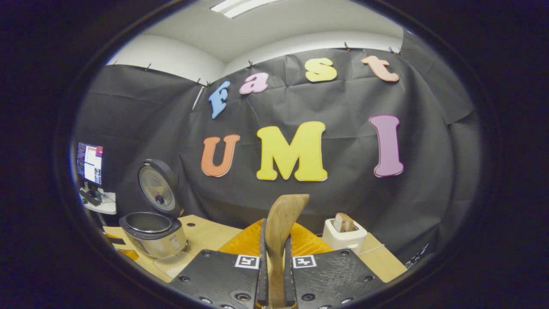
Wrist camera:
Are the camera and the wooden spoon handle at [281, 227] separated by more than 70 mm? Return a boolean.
True
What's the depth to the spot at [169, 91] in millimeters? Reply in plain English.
952 mm or so.
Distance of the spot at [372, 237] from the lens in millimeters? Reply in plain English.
Approximately 489 mm.
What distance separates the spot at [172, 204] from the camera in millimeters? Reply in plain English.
I'd estimate 393 mm.
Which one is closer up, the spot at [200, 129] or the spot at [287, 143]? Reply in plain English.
That's the spot at [287, 143].
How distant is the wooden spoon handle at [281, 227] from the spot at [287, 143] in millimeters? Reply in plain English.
About 640 mm apart.
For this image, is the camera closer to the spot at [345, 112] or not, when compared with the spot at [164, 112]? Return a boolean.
True
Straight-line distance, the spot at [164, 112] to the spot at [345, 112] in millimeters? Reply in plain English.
My estimate is 1504 mm.
